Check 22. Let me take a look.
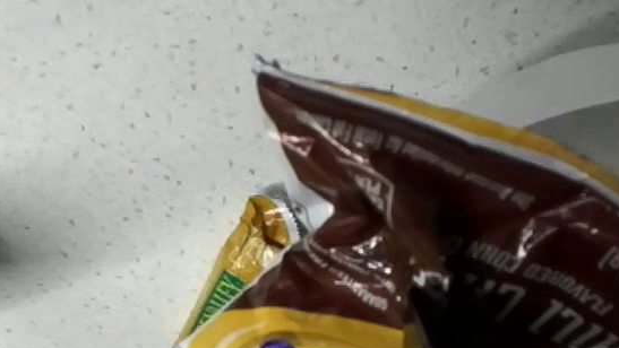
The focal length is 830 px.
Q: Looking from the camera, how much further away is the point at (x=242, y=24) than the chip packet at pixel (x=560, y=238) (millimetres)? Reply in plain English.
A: About 155 millimeters further away.
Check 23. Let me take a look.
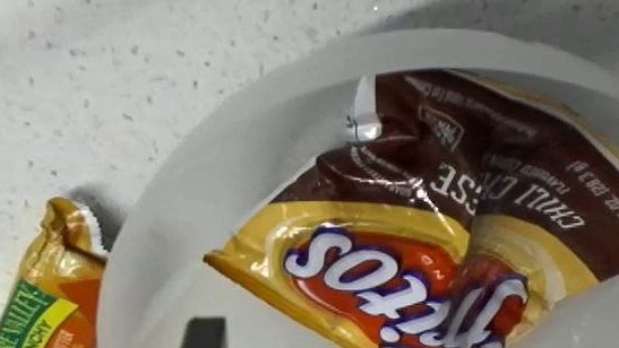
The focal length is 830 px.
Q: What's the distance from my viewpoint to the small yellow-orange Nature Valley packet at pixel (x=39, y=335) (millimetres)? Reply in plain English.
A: Roughly 316 millimeters from the viewpoint.
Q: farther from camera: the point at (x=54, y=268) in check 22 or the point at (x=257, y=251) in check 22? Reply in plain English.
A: The point at (x=54, y=268) in check 22, it's more distant.
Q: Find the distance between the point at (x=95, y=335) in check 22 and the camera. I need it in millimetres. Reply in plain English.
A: About 400 millimeters.
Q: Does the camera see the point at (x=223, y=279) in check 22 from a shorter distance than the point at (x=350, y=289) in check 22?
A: nope
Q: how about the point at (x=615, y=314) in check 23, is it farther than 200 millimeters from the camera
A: yep
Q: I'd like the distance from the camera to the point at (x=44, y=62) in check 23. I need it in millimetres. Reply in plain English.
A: The camera is 296 millimeters from the point at (x=44, y=62) in check 23.
